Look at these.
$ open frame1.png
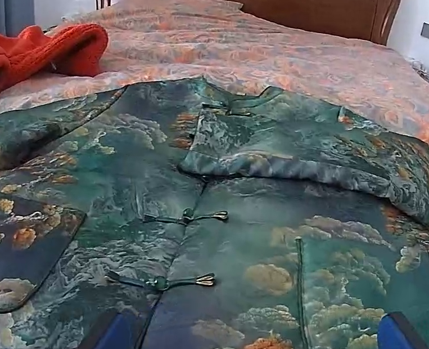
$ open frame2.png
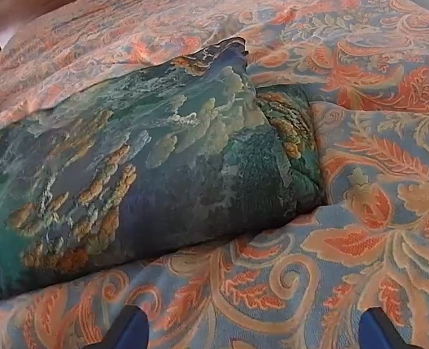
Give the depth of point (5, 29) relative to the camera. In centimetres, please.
The camera depth at point (5, 29) is 158.2 cm.
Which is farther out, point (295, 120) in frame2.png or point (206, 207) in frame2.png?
Looking at point (295, 120) in frame2.png and point (206, 207) in frame2.png, the one further back is point (295, 120) in frame2.png.
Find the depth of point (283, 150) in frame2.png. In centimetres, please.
Seen from the camera, point (283, 150) in frame2.png lies at a depth of 24.1 cm.
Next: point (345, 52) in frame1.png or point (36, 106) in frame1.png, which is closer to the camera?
Of the two, point (345, 52) in frame1.png and point (36, 106) in frame1.png, the one nearest the camera is point (36, 106) in frame1.png.
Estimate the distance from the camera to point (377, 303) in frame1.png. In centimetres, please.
From the lens, point (377, 303) in frame1.png is about 22.7 cm away.
